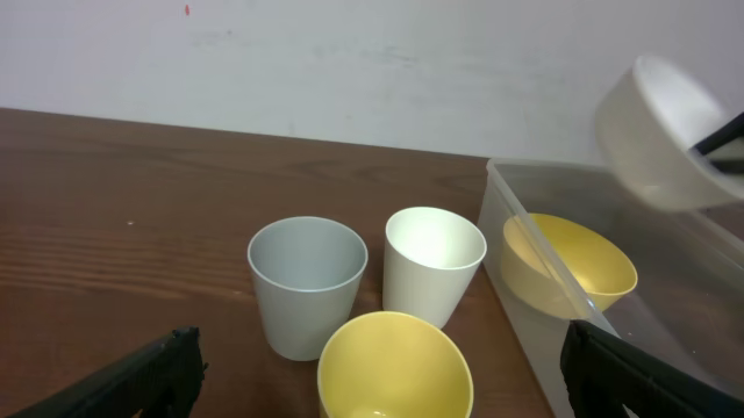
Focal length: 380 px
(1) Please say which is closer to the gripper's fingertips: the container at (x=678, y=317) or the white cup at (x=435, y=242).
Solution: the white cup
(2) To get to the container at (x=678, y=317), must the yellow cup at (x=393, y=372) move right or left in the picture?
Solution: right
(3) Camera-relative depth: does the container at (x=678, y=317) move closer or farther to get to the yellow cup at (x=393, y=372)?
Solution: closer
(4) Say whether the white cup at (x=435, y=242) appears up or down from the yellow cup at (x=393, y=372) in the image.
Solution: up
